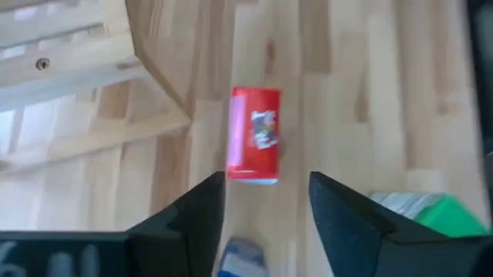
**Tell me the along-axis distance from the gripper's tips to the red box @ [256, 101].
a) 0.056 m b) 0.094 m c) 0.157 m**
b

